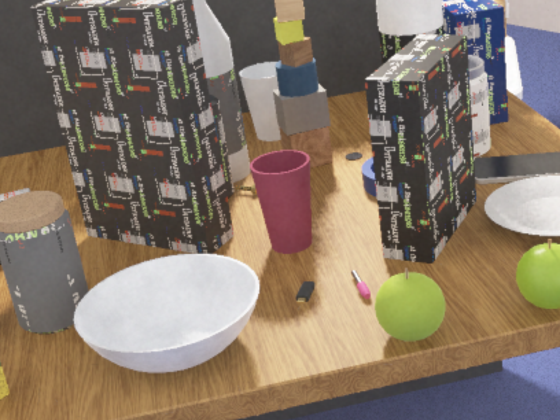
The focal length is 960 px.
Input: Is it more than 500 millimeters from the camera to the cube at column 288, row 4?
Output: yes
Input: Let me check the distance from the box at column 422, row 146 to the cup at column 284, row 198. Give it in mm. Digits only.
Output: 171
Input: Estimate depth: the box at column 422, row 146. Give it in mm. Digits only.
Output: 959
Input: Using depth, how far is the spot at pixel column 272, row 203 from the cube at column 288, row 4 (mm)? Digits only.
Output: 296
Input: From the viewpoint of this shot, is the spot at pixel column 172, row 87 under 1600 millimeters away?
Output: yes
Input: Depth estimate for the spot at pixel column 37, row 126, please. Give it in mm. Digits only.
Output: 1494
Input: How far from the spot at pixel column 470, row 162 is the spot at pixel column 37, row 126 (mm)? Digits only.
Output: 718
